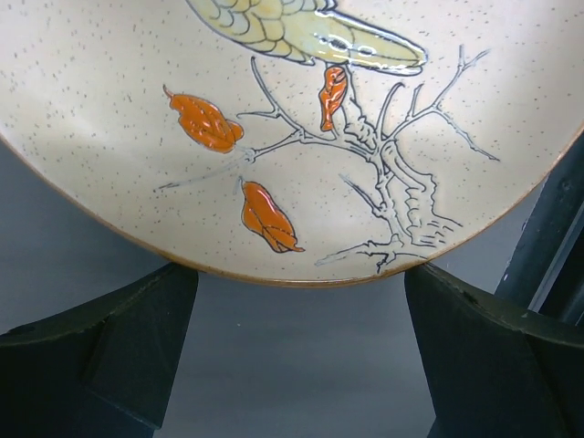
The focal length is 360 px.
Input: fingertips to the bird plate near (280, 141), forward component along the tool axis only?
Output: About 1.9 cm.
